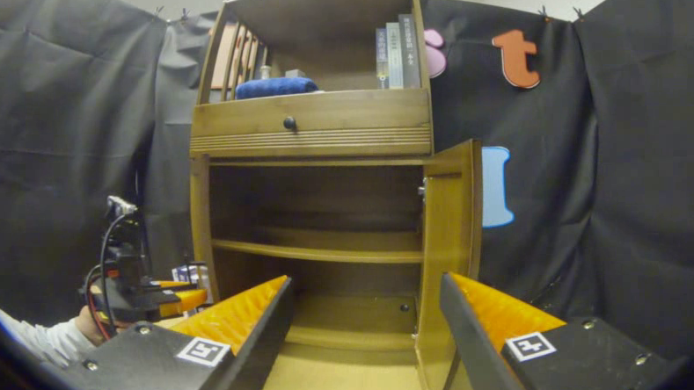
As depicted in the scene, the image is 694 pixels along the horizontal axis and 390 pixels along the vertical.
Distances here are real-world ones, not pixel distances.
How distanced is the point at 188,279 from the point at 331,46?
3.270 ft

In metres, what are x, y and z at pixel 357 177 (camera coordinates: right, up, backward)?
(0.034, 0.062, -0.908)

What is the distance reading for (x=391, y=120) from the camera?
0.526m

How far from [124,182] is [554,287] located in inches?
65.22

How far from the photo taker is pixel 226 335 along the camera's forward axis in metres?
0.094

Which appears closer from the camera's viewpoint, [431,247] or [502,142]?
[431,247]

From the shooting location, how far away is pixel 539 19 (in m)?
0.793

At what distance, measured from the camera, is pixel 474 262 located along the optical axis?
0.808ft

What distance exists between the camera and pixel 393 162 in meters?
0.534

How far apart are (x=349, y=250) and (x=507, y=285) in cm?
67.5

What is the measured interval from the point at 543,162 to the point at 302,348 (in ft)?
3.403

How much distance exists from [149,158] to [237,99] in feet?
1.750

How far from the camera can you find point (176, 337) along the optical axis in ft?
0.253

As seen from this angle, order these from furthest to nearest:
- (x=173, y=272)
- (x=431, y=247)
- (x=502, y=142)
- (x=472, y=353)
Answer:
(x=502, y=142) → (x=173, y=272) → (x=431, y=247) → (x=472, y=353)

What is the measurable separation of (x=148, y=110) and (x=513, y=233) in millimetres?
1408

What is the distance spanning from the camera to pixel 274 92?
0.588 metres

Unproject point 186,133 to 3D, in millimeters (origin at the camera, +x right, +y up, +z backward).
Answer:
(-596, 239, -900)

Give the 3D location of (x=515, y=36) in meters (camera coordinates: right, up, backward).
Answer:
(0.677, 0.708, -0.817)

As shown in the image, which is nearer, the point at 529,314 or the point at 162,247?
the point at 529,314

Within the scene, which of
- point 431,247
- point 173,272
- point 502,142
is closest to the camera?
point 431,247

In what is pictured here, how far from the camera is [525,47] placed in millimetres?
816

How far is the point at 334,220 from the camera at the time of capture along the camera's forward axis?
3.042ft
